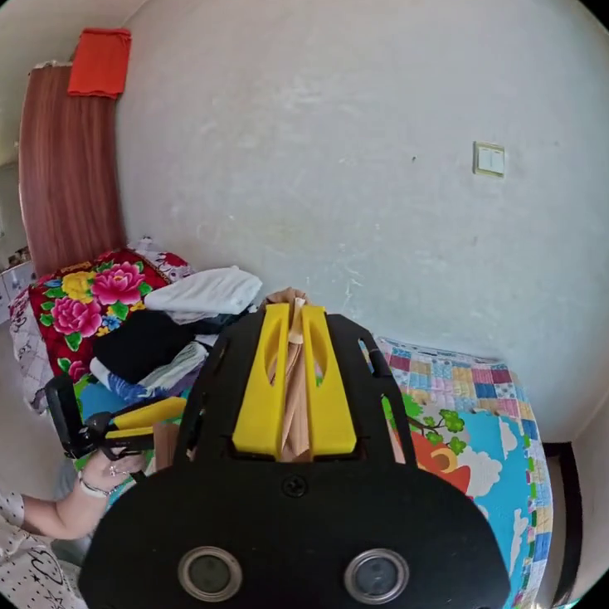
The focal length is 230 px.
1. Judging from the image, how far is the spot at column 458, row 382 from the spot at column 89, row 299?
161 cm or so.
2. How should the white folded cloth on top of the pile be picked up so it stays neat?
Lift it gently from underneath, keeping it level
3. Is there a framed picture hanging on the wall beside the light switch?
No, there is no framed picture beside the light switch.
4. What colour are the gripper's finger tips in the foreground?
Yellow
